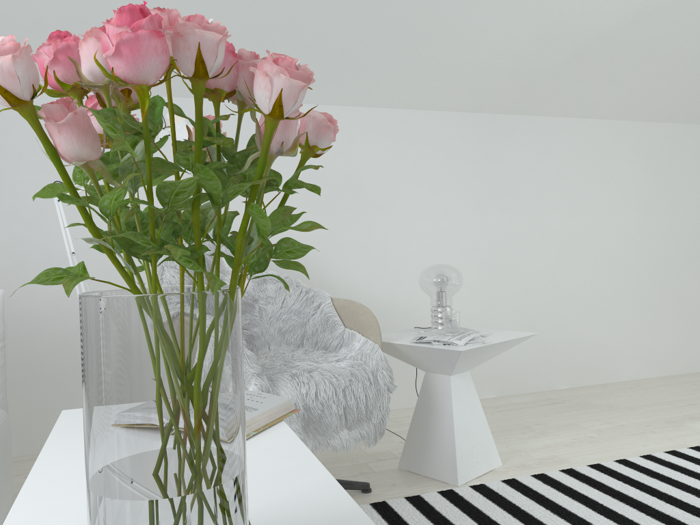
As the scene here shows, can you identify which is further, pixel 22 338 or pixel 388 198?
pixel 388 198

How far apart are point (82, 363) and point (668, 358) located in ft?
13.3

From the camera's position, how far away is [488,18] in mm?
2862

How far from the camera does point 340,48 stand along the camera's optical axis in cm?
284

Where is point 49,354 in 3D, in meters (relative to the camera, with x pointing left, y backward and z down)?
(1.35, -2.73, 0.41)

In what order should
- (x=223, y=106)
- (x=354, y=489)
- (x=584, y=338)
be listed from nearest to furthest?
(x=354, y=489)
(x=223, y=106)
(x=584, y=338)

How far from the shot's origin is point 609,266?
3742mm

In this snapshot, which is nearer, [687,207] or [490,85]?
[490,85]

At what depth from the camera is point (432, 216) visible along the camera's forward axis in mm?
3345

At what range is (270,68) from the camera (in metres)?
0.52

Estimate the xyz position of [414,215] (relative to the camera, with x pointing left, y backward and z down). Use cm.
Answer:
(-35, -331, -26)

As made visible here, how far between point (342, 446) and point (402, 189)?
170cm

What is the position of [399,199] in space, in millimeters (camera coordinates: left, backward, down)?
(-268, -3280, -342)

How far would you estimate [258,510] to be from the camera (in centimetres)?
81

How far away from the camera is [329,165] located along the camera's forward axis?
10.3ft

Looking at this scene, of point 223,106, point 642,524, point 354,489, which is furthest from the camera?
point 223,106

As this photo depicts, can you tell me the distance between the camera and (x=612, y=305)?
3.75m

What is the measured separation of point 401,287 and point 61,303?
5.50ft

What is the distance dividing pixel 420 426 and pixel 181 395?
1.89 meters

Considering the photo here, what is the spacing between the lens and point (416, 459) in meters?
2.33

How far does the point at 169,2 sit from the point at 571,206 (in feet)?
8.17

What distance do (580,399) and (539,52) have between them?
1883 mm

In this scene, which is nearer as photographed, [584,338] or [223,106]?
[223,106]
